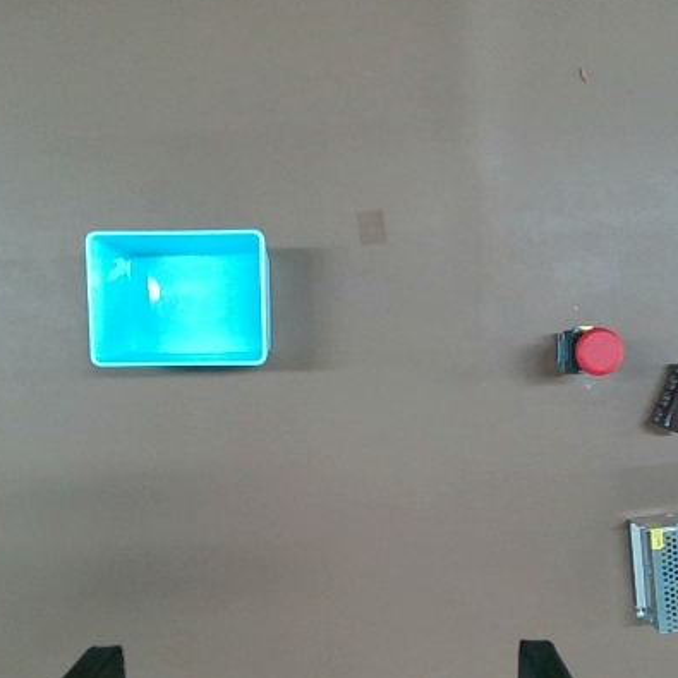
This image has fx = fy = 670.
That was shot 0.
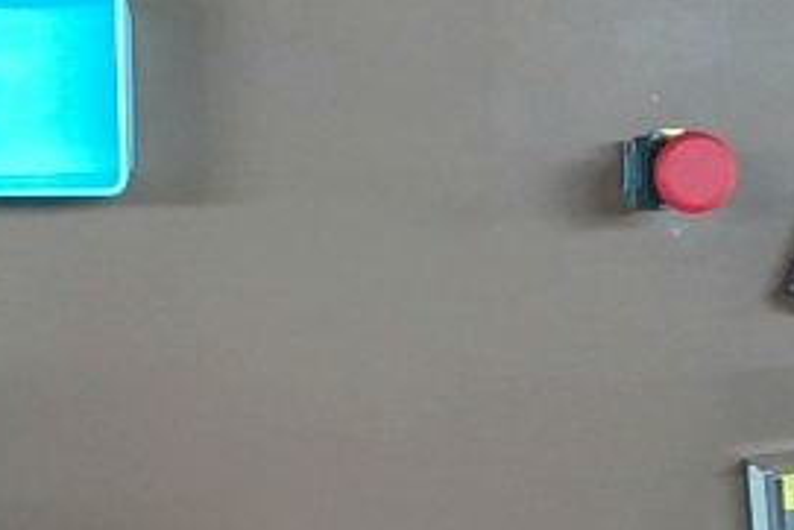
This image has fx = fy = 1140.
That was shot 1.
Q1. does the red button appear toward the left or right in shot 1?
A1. right

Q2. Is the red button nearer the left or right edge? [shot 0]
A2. right

